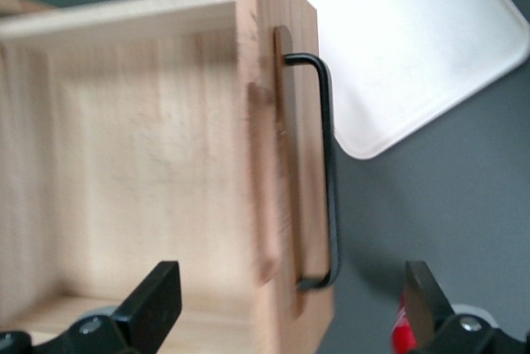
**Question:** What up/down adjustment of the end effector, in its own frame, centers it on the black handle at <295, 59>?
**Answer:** Up: 3.6 inches.

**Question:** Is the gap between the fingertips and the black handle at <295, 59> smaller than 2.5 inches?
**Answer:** No.

